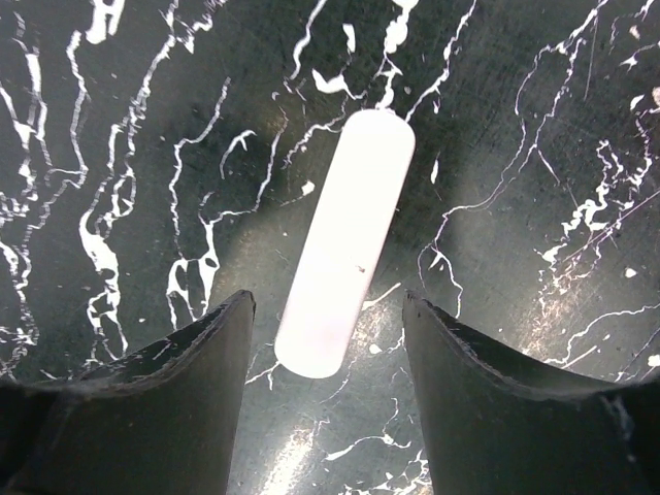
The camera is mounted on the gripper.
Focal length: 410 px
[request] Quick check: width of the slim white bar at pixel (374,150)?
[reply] 1.1 inches
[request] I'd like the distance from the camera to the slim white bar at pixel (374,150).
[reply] 5.8 inches
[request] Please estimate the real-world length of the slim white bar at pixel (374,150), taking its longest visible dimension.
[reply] 4.1 inches
